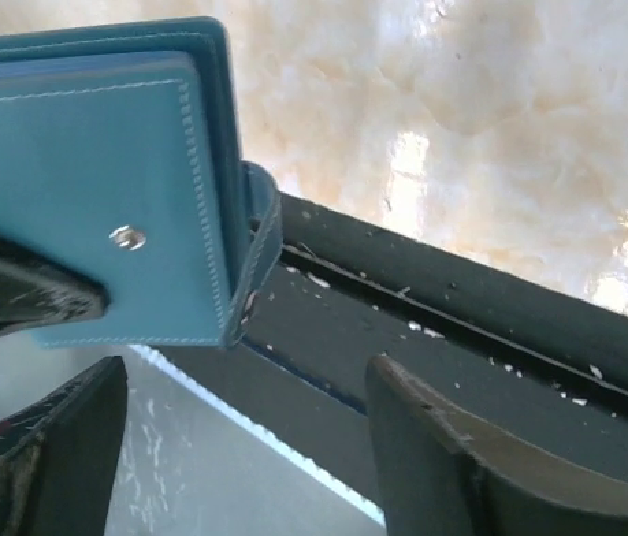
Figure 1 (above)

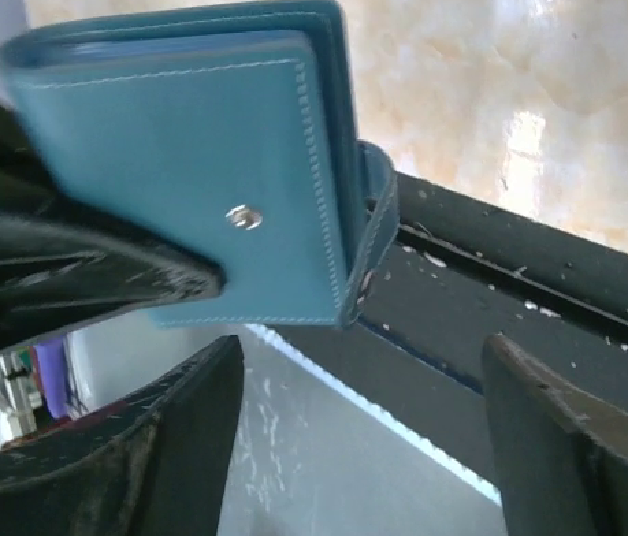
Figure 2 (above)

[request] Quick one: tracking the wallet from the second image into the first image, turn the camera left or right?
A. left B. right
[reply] A. left
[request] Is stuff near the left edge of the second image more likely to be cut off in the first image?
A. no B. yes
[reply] B. yes
